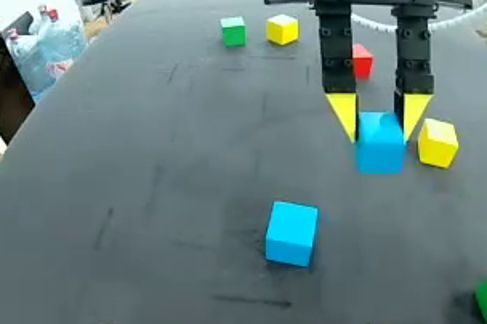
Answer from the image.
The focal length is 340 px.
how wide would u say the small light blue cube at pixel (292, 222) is Approximately 0.029m.
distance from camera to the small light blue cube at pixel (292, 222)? Looks like 0.218m.
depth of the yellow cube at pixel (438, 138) Maybe 0.254m.
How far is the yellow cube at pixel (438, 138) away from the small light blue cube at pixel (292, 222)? Straight line: 0.160m.
